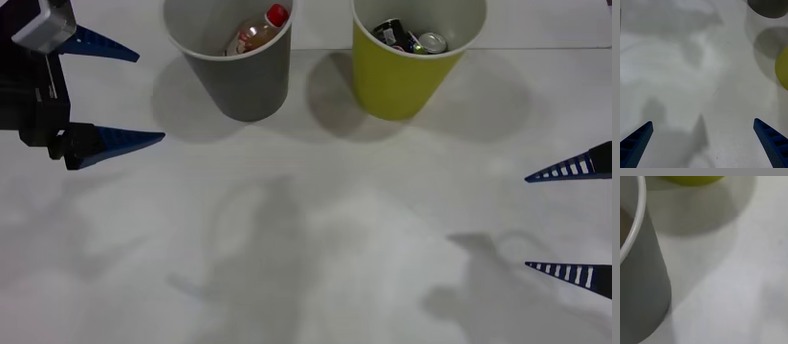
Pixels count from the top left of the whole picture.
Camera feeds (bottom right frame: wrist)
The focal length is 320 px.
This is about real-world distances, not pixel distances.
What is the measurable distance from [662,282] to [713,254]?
0.385ft

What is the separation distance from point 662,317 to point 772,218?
226 millimetres

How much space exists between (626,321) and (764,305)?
19.5cm

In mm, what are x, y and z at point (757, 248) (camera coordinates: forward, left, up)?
(480, -80, 18)

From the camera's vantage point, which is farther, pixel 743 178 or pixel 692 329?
pixel 743 178

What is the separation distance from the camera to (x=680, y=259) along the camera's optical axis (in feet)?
1.596

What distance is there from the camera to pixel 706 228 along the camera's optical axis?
0.504 metres

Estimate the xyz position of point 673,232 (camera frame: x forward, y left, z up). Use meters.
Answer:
(0.508, 0.048, 0.043)

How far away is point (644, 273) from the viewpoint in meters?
0.308

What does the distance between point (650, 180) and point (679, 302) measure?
227mm

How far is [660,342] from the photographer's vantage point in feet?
1.435

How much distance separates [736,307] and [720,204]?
17.4 centimetres

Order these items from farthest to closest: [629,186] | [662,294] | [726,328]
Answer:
[726,328], [662,294], [629,186]

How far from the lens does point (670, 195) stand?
53.8 centimetres

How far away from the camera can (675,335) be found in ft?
1.442

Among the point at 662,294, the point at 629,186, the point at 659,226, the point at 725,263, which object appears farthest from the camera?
the point at 659,226

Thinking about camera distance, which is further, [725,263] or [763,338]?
[725,263]

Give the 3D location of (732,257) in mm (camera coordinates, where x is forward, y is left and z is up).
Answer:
(479, -43, 4)

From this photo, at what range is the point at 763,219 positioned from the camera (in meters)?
0.500

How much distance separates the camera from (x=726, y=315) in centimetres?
44.3

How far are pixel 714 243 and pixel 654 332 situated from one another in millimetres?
159

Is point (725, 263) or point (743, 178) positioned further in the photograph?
point (743, 178)

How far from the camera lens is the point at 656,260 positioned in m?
0.346
